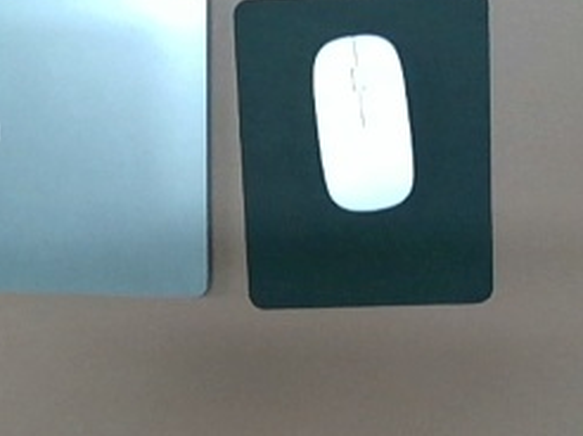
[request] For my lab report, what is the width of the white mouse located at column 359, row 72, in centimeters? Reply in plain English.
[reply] The white mouse located at column 359, row 72 has a width of 5.8 centimeters.
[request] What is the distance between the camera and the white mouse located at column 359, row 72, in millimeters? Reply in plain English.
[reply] Along the camera's viewing axis, the white mouse located at column 359, row 72 is 593 millimeters out.
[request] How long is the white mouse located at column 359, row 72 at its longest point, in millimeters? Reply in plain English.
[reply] The physical length of the white mouse located at column 359, row 72 comes to roughly 114 millimeters.
